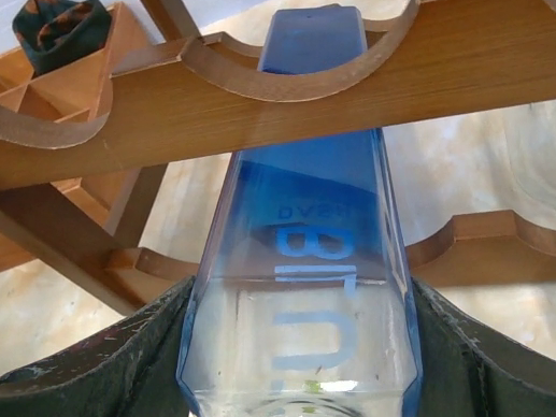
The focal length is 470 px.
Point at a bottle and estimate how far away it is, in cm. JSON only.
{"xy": [300, 370], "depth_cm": 10.0}
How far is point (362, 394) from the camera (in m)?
0.10
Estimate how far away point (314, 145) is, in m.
0.15
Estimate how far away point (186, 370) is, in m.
0.10
